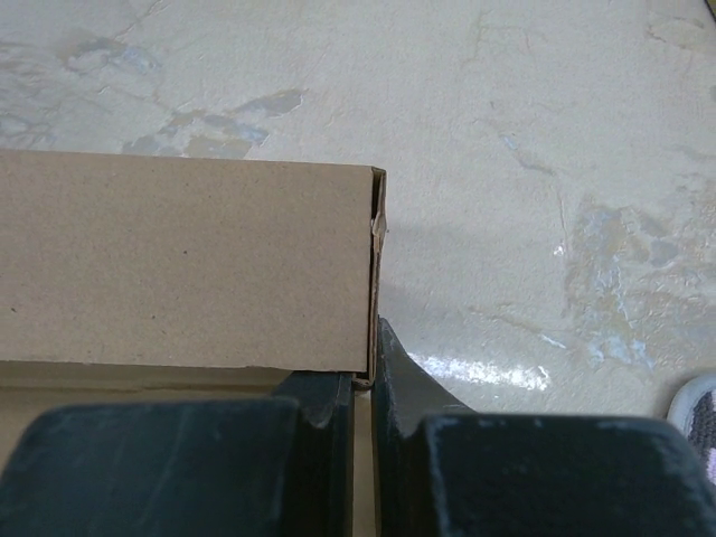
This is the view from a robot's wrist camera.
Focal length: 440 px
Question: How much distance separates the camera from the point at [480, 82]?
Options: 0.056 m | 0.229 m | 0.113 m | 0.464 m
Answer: 0.229 m

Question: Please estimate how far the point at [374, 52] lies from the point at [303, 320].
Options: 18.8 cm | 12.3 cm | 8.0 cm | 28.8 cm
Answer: 18.8 cm

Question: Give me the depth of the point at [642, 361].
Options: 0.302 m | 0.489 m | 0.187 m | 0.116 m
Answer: 0.187 m

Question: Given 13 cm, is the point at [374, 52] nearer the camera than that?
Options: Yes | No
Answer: No

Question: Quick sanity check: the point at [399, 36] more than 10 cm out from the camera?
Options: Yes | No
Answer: Yes

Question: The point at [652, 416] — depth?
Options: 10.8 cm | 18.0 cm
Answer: 18.0 cm

